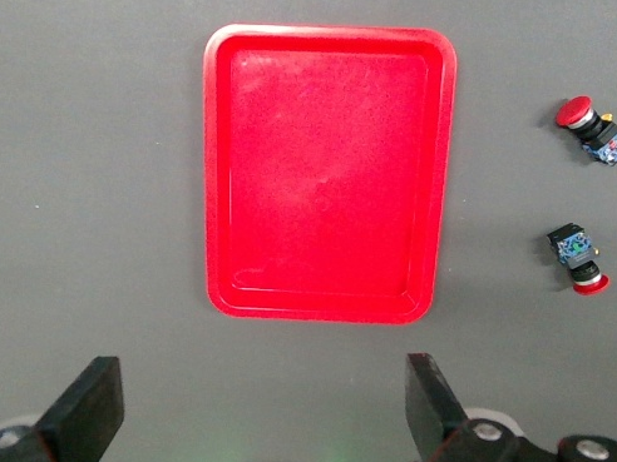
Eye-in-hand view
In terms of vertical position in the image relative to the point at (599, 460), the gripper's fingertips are further up.
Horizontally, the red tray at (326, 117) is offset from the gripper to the right.
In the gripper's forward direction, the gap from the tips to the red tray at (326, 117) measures 0.393 metres.
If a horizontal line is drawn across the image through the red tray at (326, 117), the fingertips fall below it.
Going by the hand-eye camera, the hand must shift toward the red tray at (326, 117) up.
